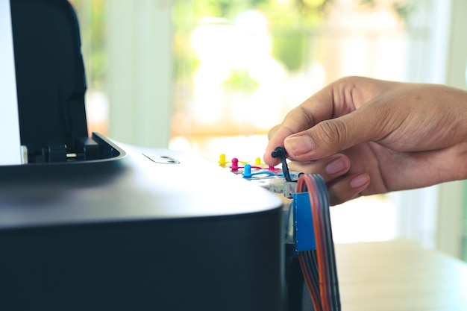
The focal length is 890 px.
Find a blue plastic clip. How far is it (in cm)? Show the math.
Position in the image: (303, 223)
Edges: (300, 192), (306, 250)
Apparent size = √((306 − 300)² + (250 − 192)²) = 58 px
Physical size ≈ 3.8 cm
Depth = focal length × physical size / apparent size = 890 × 3.8 / 58 = 58.3 cm
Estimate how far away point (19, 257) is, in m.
0.52
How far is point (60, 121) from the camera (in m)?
0.78
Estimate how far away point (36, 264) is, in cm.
52.0
